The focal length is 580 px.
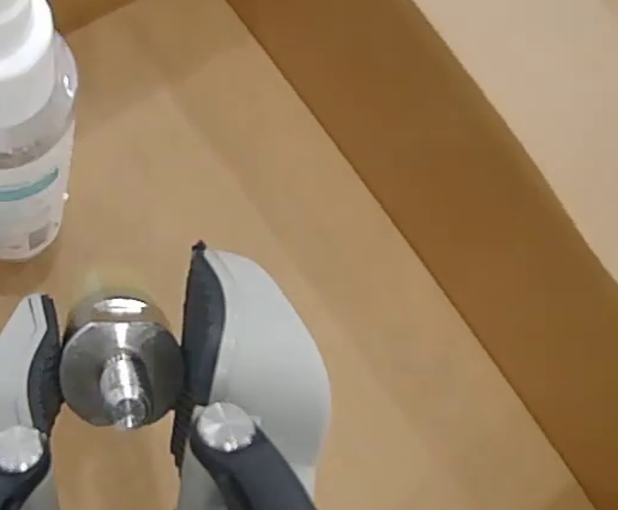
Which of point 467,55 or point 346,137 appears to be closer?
point 467,55

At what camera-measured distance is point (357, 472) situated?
22.8 cm

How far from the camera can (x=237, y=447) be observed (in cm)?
8.5

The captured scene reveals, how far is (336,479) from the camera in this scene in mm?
224

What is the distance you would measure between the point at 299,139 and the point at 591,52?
0.436 ft

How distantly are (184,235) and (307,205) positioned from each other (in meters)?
0.06

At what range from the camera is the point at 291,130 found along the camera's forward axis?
10.01 inches

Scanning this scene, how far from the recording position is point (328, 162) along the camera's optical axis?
258mm

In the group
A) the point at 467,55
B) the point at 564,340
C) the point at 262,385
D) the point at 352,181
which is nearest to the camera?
the point at 262,385

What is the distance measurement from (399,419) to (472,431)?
3.4cm

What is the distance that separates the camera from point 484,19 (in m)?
0.23

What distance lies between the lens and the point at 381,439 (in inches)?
9.30

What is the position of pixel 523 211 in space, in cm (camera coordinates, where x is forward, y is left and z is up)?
(22.3, -7.1, 1.5)

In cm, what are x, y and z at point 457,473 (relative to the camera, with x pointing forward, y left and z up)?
(24.7, -5.8, -8.7)

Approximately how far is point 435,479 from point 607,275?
98mm

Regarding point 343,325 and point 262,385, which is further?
point 343,325

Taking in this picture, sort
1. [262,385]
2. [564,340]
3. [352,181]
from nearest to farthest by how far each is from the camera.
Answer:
[262,385] < [564,340] < [352,181]

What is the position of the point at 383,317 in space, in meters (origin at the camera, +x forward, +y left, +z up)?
(0.250, -0.028, -0.025)

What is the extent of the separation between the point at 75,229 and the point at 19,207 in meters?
0.06

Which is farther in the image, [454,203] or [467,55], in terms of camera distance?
[454,203]

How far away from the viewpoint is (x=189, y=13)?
24.8 centimetres

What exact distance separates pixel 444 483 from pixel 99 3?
0.24 metres

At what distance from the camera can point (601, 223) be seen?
22.3cm
